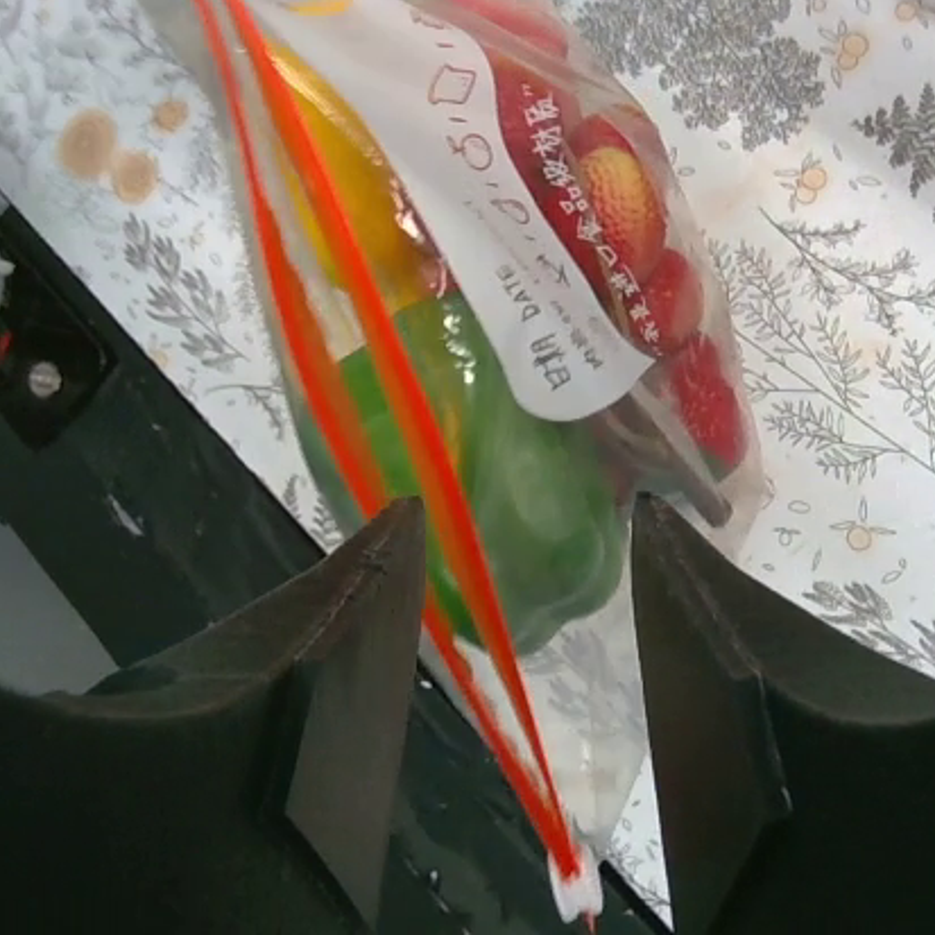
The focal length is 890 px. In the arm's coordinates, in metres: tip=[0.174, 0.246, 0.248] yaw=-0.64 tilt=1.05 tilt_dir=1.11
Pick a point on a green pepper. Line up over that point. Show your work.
Green pepper: pixel (537, 487)
Going straight down, the gripper lands at: (605, 521)
Offset right in the picture ≈ -0.012 m
Offset up in the picture ≈ 0.007 m
Picture right, in the arm's axes = (cos(yaw), sin(yaw)) = (cos(-0.64), sin(-0.64)) = (0.802, -0.597)
Picture up, in the arm's axes = (-sin(yaw), cos(yaw)) = (0.597, 0.802)
Move = offset right × picture right + offset up × picture up = -0.012 × (0.802, -0.597) + 0.007 × (0.597, 0.802) = (-0.005, 0.013) m
Target = tip + move = (0.174, 0.246) + (-0.005, 0.013) = (0.169, 0.259) m
Length of the move = √((-0.005)² + 0.013²) = 0.014 m
Already lined up (within 0.02 m)? 0.014 < 0.02, so yes
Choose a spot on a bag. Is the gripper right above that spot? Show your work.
Bag: pixel (505, 186)
Going straight down, the gripper lands at: (605, 521)
Offset right in the picture ≈ -0.014 m
Offset up in the picture ≈ 0.071 m
Picture right, in the arm's axes = (cos(yaw), sin(yaw)) = (cos(-0.64), sin(-0.64)) = (0.802, -0.597)
Picture up, in the arm's axes = (-sin(yaw), cos(yaw)) = (0.597, 0.802)
Move = offset right × picture right + offset up × picture up = -0.014 × (0.802, -0.597) + 0.071 × (0.597, 0.802) = (0.031, 0.065) m
Target = tip + move = (0.174, 0.246) + (0.031, 0.065) = (0.205, 0.311) m
Length of the move = √(0.031² + 0.065²) = 0.072 m
Lined up (within 0.02 m)? 0.072 ≥ 0.02, so no
